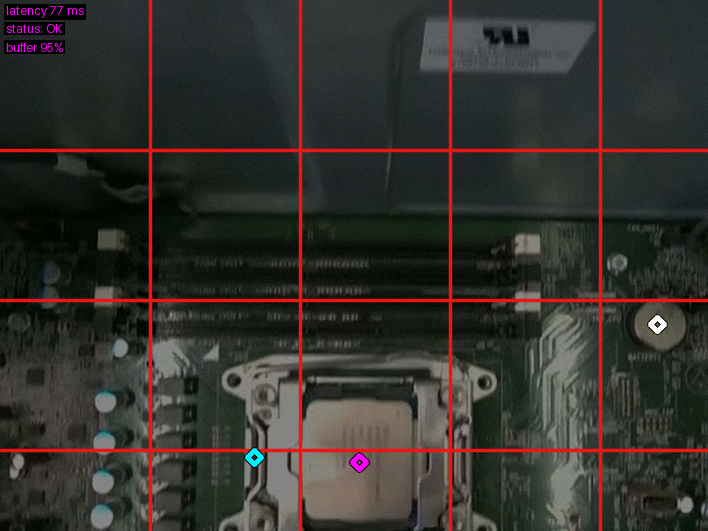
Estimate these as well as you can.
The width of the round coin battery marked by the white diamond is 1 inch.
